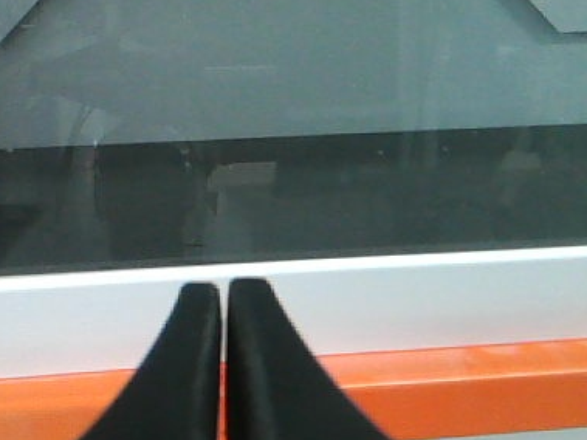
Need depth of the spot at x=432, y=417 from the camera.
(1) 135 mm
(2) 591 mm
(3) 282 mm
(3)
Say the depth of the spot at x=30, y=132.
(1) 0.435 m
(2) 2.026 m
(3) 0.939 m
(3)
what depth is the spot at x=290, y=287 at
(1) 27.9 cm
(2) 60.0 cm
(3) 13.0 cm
(1)
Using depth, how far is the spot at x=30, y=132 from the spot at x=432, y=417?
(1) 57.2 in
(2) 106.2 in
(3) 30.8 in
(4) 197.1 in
(3)
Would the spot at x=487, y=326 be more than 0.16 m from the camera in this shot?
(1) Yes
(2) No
(1)
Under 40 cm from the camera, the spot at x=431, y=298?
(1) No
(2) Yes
(2)
